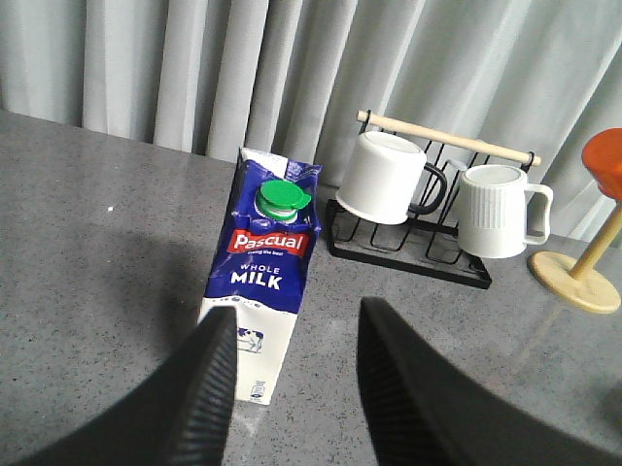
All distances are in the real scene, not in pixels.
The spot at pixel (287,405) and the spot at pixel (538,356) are 12.8 in apart.
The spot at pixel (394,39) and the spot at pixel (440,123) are 5.9 in apart.
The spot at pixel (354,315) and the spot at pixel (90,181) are 14.8 in apart.
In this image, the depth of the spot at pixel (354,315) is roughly 21.1 in.
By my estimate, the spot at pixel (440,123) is 29.6 in from the camera.
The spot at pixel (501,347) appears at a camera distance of 22.0 in.
